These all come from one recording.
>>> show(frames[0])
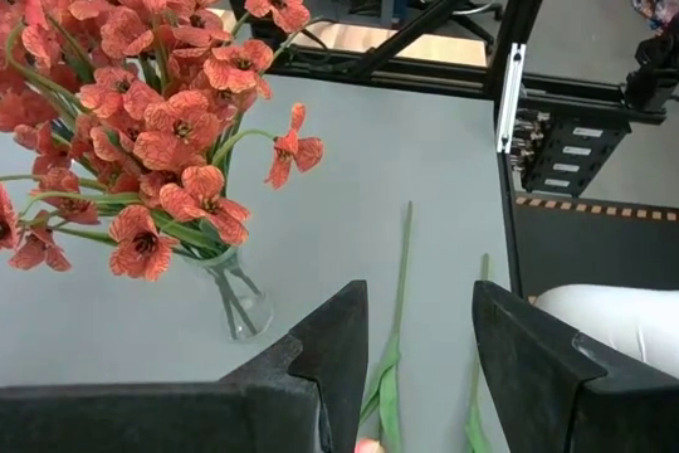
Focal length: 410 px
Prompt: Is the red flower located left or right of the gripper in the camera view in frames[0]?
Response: left

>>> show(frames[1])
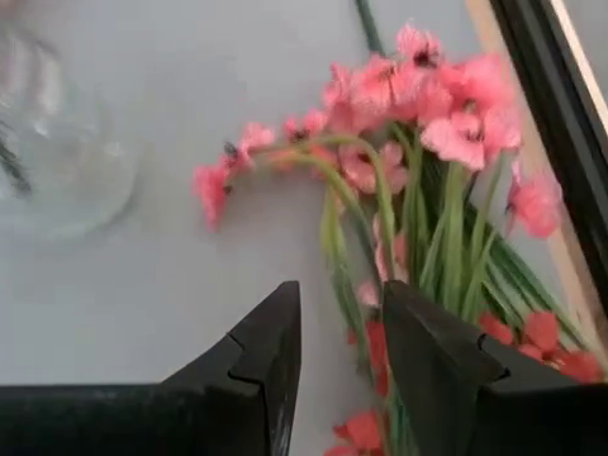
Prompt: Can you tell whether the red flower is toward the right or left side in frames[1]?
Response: right

